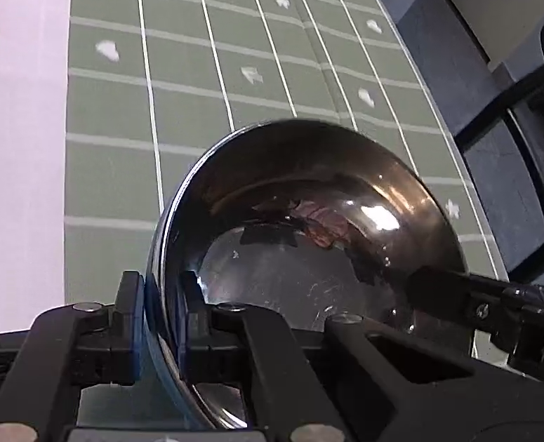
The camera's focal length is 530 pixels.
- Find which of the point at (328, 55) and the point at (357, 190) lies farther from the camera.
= point at (328, 55)
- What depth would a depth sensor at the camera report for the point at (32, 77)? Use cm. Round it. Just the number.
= 25
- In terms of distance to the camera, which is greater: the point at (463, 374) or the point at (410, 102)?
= point at (410, 102)
